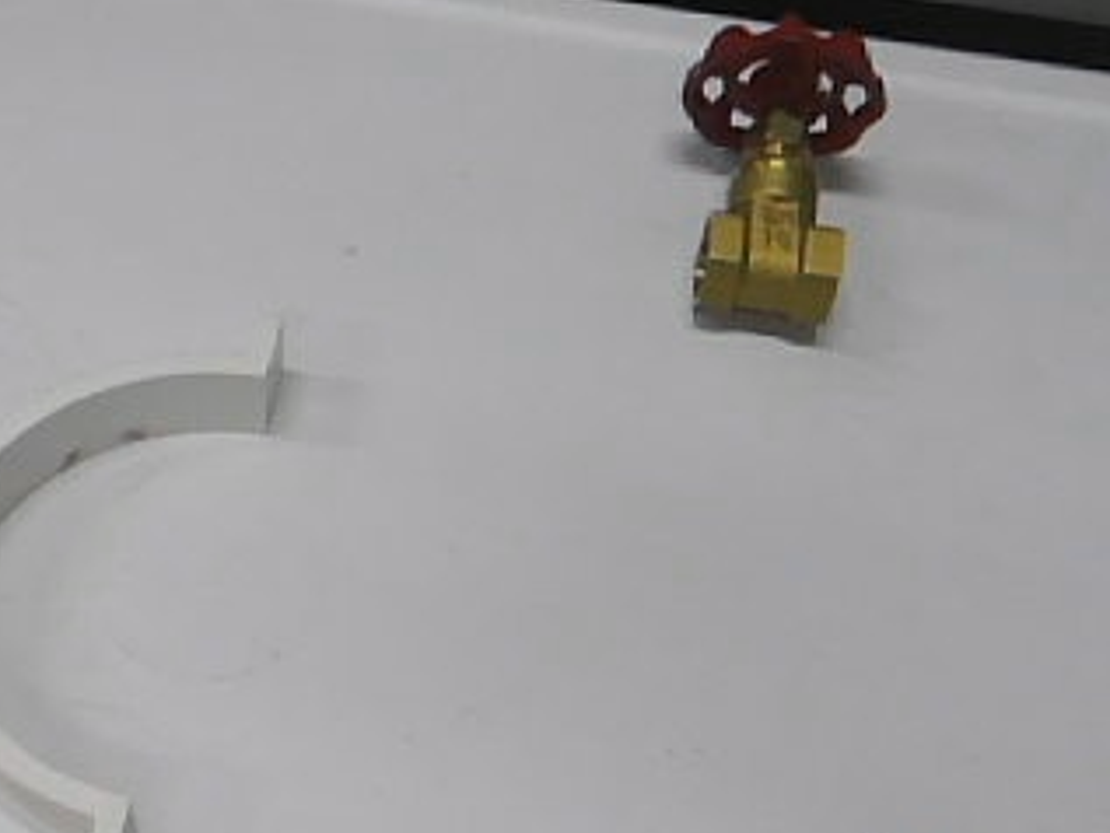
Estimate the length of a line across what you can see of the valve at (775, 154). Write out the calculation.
Real size ~ 7.4 cm
Edges: (751, 312), (796, 18)
Size in the image = sqrt((796 - 751)**2 + (312 - 18)**2) = 297 px
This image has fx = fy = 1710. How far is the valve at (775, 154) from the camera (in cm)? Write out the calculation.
Depth = focal length * real size / size in the image = 1710 * 7.4 / 297 = 42.6 cm
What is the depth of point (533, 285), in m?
0.448
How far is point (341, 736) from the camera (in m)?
0.368
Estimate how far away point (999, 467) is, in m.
0.426
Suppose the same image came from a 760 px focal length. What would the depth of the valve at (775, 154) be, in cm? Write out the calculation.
Depth = focal length * real size / size in the image = 760 * 7.4 / 297 = 18.9 cm
